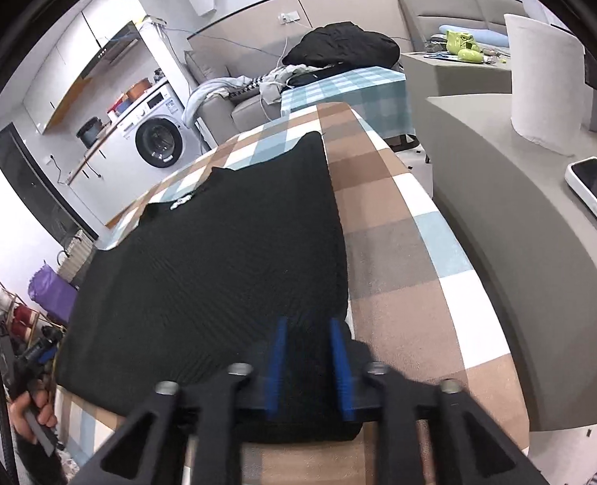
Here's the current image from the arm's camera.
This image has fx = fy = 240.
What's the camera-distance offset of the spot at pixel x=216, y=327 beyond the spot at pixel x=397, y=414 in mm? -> 132mm
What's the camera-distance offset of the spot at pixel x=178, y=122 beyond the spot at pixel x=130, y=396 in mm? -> 1612mm
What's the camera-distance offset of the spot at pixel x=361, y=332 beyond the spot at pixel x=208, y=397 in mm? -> 88mm
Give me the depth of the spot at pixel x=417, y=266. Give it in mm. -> 166mm
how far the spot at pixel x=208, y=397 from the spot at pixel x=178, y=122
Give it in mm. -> 2296mm
